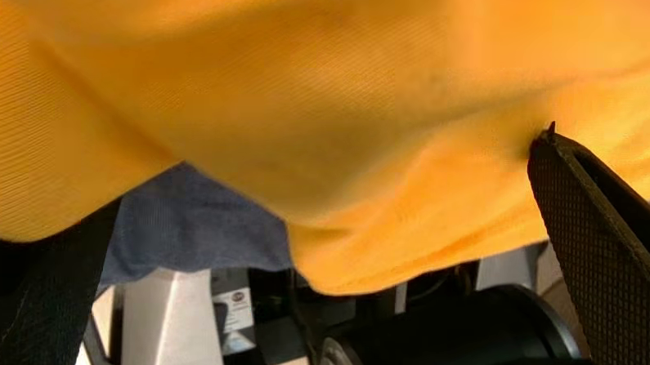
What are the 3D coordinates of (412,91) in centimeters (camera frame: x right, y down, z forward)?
(1.4, -1.5, 8.7)

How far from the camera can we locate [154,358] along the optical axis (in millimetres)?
523

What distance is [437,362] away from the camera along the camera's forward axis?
15.10 inches

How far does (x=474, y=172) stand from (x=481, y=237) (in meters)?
0.035

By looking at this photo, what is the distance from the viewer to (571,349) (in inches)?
15.39

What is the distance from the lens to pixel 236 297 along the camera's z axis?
1.887 ft

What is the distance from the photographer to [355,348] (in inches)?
15.81

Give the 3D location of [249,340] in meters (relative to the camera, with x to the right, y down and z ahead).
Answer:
(-0.087, 0.179, 0.605)

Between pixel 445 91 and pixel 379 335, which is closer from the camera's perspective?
pixel 445 91

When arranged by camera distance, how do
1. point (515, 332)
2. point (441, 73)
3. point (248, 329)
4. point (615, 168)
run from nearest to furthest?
point (441, 73) → point (615, 168) → point (515, 332) → point (248, 329)

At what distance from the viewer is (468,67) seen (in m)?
0.088

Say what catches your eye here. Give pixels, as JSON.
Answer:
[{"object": "yellow cloth", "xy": [290, 21]}]

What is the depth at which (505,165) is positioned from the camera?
126mm

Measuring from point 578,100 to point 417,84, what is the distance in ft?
0.155

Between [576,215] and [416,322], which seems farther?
[416,322]

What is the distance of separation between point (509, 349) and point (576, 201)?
0.322 metres

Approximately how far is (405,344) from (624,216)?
322mm

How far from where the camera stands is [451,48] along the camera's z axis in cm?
8.4
